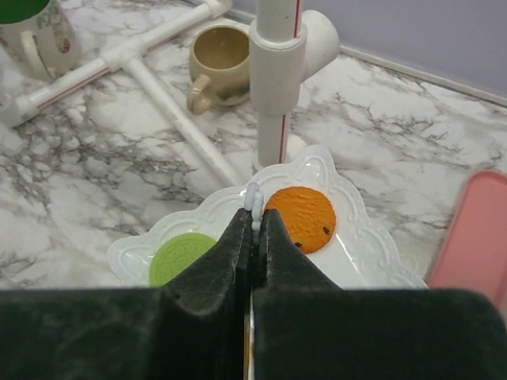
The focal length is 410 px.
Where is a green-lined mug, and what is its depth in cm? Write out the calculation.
Location: (19, 9)
Edge pixels: (3, 47), (59, 7)
Span in pixels = √((59 - 3)² + (47 - 7)²) = 69 px
Physical span ≈ 9.7 cm
Depth = focal length · physical span / span in pixels = 410 · 9.7 / 69 = 57.6 cm
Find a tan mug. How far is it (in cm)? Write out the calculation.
Location: (220, 48)
Edge pixels: (218, 25), (218, 104)
Span in pixels = 104 - 25 = 79 px
Physical span ≈ 11.2 cm
Depth = focal length · physical span / span in pixels = 410 · 11.2 / 79 = 58.1 cm
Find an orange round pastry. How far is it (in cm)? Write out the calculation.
Location: (307, 210)
Edge pixels: (284, 189), (328, 241)
Span in pixels = √((328 - 284)² + (241 - 189)²) = 68 px
Physical span ≈ 4.2 cm
Depth = focal length · physical span / span in pixels = 410 · 4.2 / 68 = 25.3 cm
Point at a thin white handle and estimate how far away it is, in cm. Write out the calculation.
Location: (42, 74)
Edge pixels: (23, 31), (44, 80)
Span in pixels = √((44 - 23)² + (80 - 31)²) = 53 px
Physical span ≈ 6.9 cm
Depth = focal length · physical span / span in pixels = 410 · 6.9 / 53 = 53.4 cm
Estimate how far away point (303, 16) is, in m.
0.25
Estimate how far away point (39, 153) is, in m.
0.57
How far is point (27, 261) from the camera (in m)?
0.49
